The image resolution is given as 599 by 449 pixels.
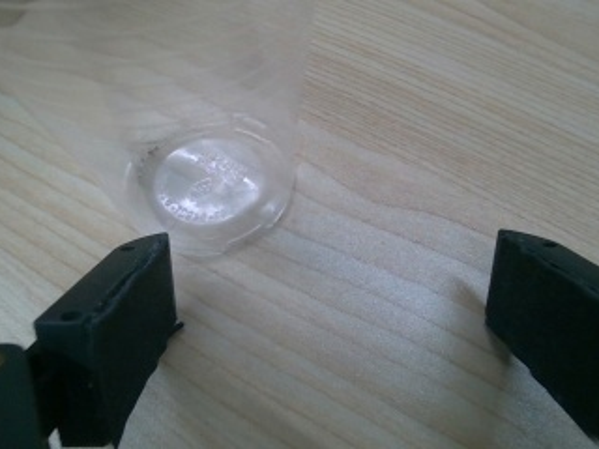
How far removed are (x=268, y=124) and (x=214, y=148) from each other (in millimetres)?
20

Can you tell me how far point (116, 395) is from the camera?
6.2cm

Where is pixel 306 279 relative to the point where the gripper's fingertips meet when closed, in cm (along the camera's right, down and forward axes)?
(-0.6, 0.8, -0.5)

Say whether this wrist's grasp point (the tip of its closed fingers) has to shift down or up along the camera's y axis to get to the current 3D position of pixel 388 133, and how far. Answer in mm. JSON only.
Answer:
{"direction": "up", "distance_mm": 36}

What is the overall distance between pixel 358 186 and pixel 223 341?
0.06 m

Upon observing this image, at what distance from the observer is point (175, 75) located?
142 mm

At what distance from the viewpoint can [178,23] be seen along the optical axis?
0.16 meters

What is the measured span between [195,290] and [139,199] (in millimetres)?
34

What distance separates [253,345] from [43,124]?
0.330ft

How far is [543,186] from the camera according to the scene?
0.398 feet

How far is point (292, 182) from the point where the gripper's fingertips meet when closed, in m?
0.02

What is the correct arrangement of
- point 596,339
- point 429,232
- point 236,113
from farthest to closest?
point 236,113, point 429,232, point 596,339

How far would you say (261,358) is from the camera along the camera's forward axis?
97 millimetres

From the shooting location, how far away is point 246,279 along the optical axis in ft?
0.35

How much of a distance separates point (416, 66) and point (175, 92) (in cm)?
8.6

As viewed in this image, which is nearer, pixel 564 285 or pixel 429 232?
pixel 564 285

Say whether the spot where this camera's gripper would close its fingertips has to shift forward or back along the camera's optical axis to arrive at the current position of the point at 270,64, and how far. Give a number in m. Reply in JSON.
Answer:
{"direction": "forward", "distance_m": 0.035}

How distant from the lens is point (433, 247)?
112 millimetres

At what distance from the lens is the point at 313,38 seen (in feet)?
0.51

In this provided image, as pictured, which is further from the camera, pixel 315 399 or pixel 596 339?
pixel 315 399

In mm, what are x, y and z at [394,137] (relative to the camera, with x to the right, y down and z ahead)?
(30, -28, 130)

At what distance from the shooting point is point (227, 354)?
3.84 inches

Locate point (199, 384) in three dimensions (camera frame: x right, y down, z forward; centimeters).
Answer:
(-2.3, 3.7, 9.4)

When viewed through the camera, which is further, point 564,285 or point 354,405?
point 354,405

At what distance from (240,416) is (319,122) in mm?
90

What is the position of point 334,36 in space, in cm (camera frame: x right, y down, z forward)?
(1.3, -7.2, 15.5)

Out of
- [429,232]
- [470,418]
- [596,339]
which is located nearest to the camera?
[596,339]
